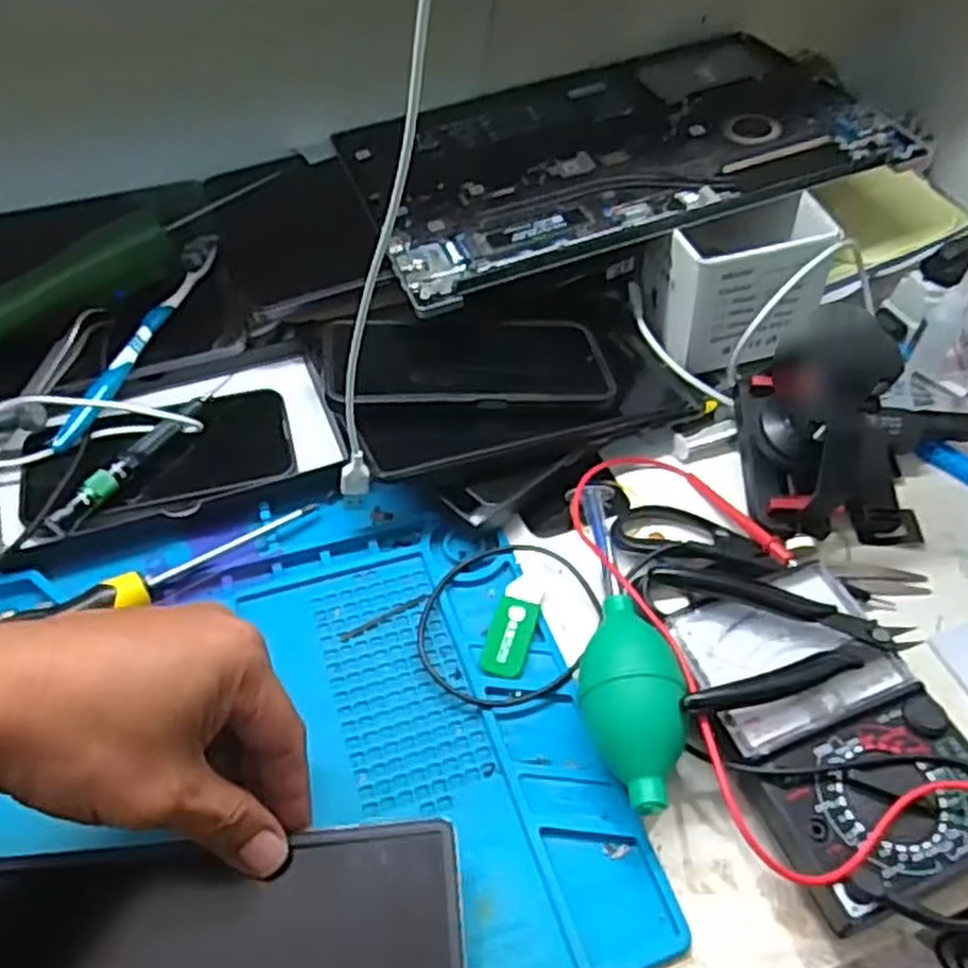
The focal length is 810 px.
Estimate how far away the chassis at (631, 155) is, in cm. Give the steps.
Opposite edges: (397, 279), (895, 121)
Physical size ≈ 37.5 cm
Size in pixels = √((895 − 397)² + (279 − 121)²) = 522 px
Depth = focal length × physical size ÷ size in pixels = 810 × 37.5 ÷ 522 = 58.2 cm
